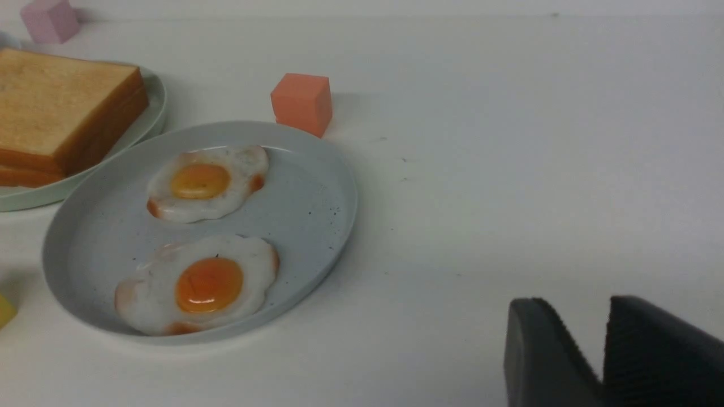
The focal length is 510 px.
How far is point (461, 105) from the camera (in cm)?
41.8
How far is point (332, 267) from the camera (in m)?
0.300
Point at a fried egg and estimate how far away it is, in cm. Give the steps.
Position in the image: (197, 289)
Opposite edges: (115, 301), (277, 269)
Size in the image = sqrt((277 - 115)**2 + (301 - 269)**2) = 165 px
Physical size ~ 9.0 cm
Depth = focal length * physical size / size in the image = 510 * 9.0 / 165 = 27.8 cm
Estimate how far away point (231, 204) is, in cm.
33.7
